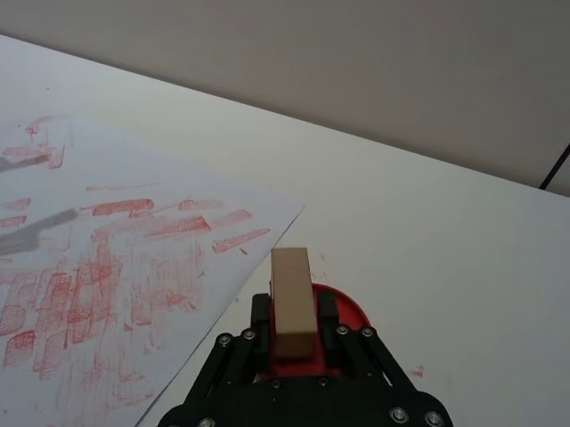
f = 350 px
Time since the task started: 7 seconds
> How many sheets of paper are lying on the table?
One sheet.
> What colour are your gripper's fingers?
My gripper's fingers are black.
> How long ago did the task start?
7 seconds ago.
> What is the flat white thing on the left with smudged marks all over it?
It is a sheet of paper.
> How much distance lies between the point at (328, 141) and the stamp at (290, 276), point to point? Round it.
About 0.20 metres.
